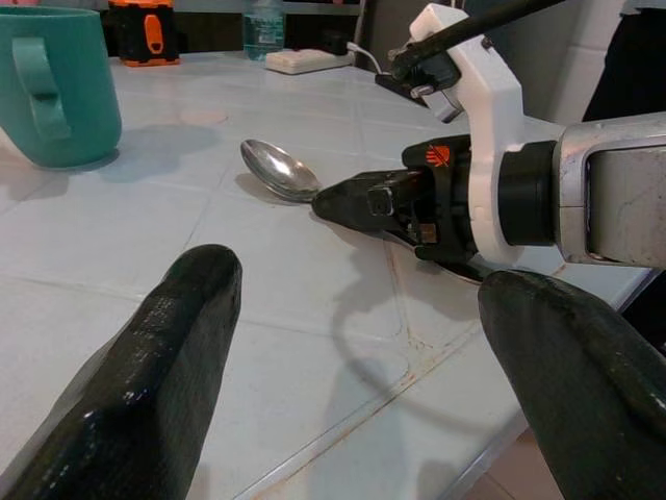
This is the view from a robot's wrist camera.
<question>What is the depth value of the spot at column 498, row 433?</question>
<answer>151 millimetres.</answer>
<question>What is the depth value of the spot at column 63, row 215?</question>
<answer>247 millimetres.</answer>
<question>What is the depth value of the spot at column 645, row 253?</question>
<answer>144 millimetres.</answer>
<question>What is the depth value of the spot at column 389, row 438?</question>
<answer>144 millimetres.</answer>
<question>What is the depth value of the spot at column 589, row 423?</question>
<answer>65 millimetres.</answer>
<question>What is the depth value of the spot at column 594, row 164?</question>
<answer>152 millimetres.</answer>
